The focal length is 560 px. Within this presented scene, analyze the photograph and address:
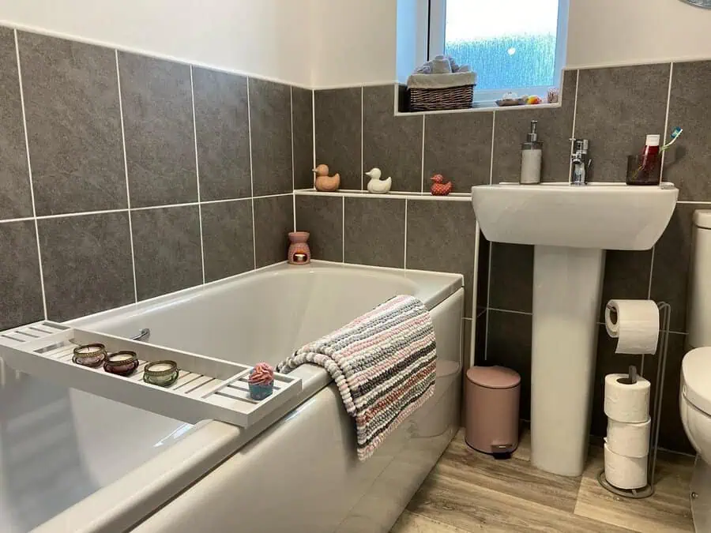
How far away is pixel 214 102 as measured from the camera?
5.82 ft

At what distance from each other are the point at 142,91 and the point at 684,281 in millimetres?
1710

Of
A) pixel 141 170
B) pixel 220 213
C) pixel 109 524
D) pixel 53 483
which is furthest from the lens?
pixel 220 213

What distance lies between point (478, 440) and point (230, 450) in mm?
1225

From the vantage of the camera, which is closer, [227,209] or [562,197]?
[562,197]

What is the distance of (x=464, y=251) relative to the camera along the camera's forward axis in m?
1.89

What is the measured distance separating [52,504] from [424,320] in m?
0.94

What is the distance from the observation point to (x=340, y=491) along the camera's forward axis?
112 centimetres

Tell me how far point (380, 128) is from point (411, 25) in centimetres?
45

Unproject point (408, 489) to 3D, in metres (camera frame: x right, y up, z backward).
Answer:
(0.15, -0.62, -1.55)

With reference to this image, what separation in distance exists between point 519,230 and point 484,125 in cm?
55

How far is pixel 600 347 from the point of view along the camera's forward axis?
192cm

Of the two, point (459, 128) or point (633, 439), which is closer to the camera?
point (633, 439)

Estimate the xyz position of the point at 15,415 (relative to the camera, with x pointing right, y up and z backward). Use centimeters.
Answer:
(-73, -32, -121)

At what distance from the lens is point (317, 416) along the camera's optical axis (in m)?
1.01

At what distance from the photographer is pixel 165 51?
1599 mm

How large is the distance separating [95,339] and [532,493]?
1.27m

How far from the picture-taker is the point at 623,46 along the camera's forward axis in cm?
174

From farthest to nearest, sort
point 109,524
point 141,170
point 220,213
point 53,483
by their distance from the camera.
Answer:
point 220,213
point 141,170
point 53,483
point 109,524

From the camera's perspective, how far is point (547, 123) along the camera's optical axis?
1.86 metres

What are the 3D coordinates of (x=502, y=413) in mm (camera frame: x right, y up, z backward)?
(475, -476, -1817)

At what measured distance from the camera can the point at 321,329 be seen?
6.71ft

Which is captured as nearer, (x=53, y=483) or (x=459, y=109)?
(x=53, y=483)
